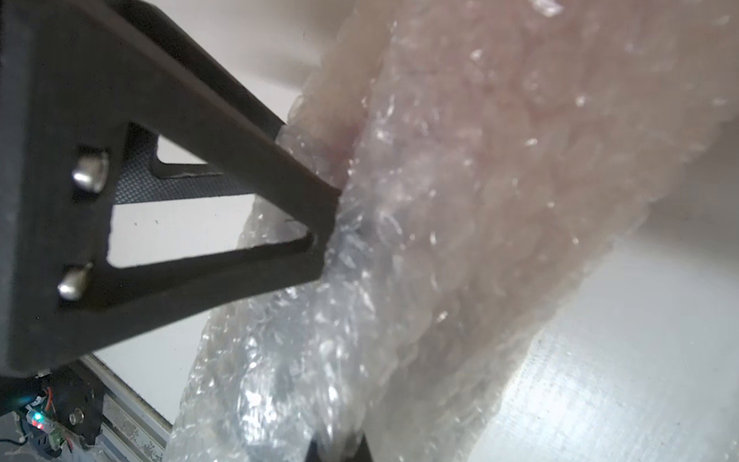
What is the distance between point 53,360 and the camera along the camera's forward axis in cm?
6.9

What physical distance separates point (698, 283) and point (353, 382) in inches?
5.52

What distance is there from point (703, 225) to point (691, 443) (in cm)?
7.7

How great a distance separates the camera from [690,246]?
0.16 metres

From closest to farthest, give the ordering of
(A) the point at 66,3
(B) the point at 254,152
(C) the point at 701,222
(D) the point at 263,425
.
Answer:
1. (A) the point at 66,3
2. (B) the point at 254,152
3. (D) the point at 263,425
4. (C) the point at 701,222

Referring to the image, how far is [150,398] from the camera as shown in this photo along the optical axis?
0.30 meters

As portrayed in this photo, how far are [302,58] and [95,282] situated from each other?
16.3 cm

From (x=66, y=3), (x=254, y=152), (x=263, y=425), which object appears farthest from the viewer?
(x=263, y=425)

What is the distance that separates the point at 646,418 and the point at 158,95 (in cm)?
19.9

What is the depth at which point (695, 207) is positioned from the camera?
0.15 meters

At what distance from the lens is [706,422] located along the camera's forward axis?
0.16 m

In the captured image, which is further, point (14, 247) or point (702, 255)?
point (702, 255)

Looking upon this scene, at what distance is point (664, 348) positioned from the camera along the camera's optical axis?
163 millimetres

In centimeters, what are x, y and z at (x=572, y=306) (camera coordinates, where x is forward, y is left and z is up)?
(17.2, -8.2, -2.9)

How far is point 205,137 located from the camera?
7.5 cm

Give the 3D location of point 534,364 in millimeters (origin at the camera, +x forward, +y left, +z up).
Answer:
(182, -71, -54)

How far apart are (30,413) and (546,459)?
0.45 meters

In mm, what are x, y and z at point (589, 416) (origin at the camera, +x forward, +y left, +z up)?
(176, -90, -72)

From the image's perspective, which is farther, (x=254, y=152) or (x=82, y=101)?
(x=254, y=152)

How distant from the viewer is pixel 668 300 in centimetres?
16.0

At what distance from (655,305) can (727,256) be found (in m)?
0.03

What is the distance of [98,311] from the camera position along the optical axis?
0.07 metres

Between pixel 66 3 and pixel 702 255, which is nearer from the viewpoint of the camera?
pixel 66 3
